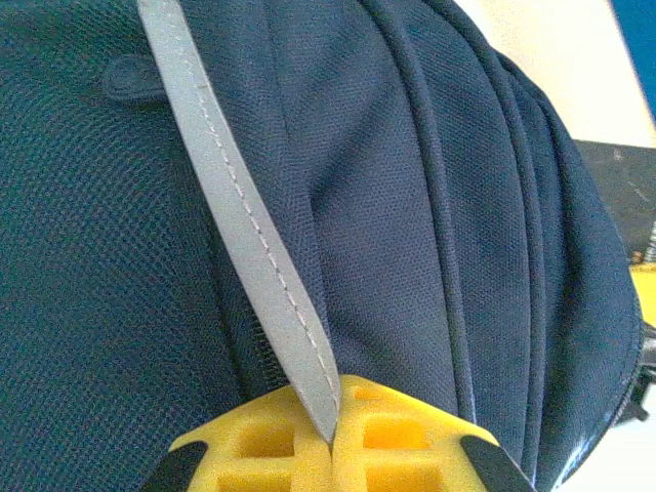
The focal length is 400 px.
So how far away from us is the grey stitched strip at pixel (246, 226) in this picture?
Around 0.067 meters.

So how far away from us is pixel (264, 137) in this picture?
Around 0.082 meters.

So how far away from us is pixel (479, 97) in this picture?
Around 0.121 meters.

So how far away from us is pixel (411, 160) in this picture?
Around 0.108 meters.

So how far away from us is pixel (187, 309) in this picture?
Around 0.083 meters.

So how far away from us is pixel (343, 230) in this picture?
Around 0.099 meters.

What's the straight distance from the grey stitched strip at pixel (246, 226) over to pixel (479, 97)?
Around 0.090 meters.

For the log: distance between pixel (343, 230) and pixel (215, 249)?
Around 0.032 meters.

